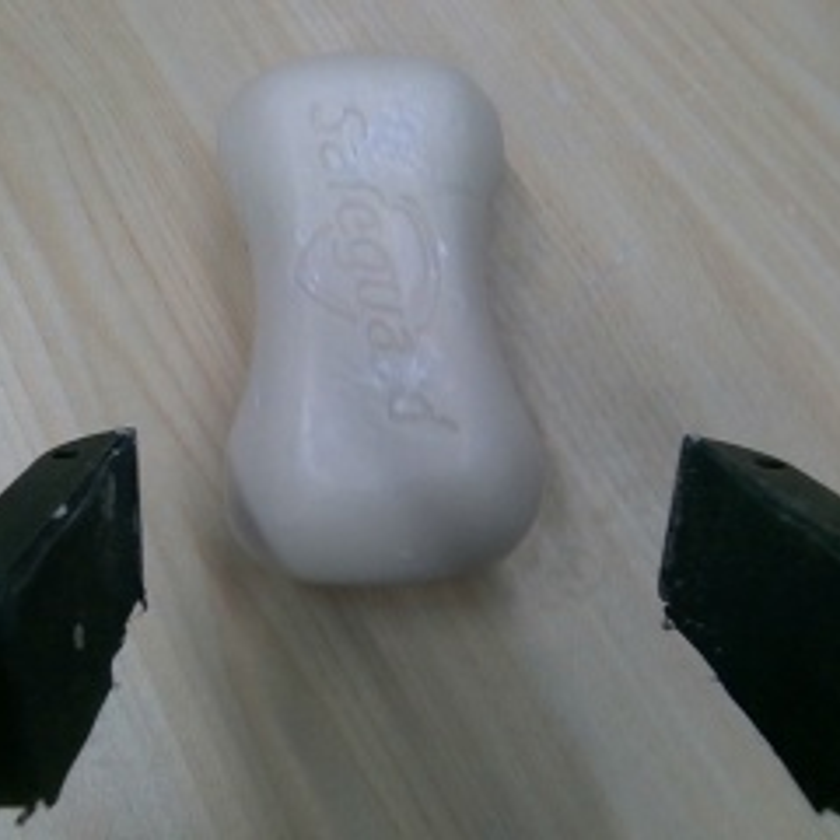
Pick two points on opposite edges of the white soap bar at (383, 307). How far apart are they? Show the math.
Real size ≈ 8.9 cm
Edge pixels: (375, 59), (392, 583)
Size in pixels = √((392 − 375)² + (583 − 59)²) = 524 px
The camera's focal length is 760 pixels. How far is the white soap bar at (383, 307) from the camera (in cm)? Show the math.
Distance = focal length × real size / size in pixels = 760 × 8.9 / 524 = 12.9 cm
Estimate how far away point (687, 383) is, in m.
0.151
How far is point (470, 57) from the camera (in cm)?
16.4
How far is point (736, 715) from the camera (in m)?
0.138
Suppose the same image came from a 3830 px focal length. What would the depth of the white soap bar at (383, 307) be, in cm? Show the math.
Distance = focal length × real size / size in pixels = 3830 × 8.9 / 524 = 65.1 cm
